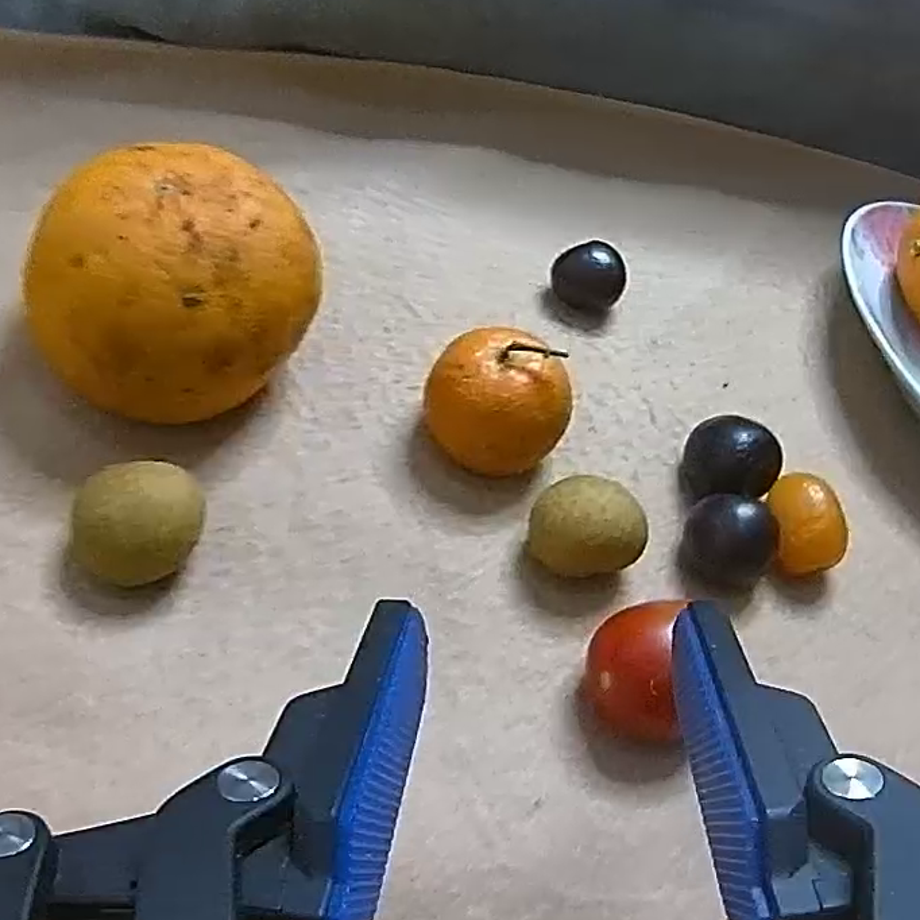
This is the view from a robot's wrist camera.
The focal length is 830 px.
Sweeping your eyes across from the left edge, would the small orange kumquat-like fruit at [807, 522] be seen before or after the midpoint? after
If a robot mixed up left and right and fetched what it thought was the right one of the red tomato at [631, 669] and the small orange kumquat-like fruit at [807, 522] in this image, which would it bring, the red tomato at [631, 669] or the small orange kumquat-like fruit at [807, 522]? the red tomato
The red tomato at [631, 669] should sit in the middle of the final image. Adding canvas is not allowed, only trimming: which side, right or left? left
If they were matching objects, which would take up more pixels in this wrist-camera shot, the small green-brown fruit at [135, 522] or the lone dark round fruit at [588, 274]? the small green-brown fruit
